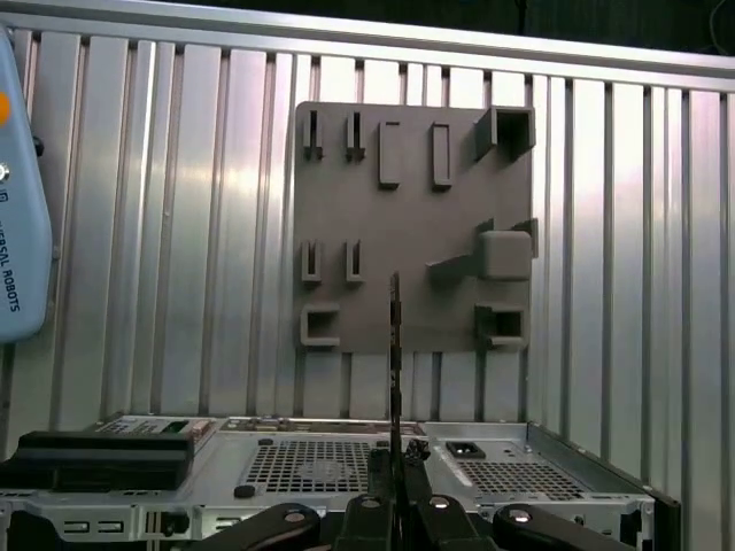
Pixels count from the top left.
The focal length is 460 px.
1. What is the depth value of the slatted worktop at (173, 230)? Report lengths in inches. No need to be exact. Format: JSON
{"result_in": 15}
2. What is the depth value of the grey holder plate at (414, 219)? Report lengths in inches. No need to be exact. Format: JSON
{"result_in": 16}
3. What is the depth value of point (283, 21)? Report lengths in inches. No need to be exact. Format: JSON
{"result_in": 16}
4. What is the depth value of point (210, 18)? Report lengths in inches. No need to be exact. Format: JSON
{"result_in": 16}
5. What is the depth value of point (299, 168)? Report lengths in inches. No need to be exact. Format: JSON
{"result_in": 15}
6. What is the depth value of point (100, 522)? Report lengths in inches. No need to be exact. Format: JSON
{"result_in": 8}
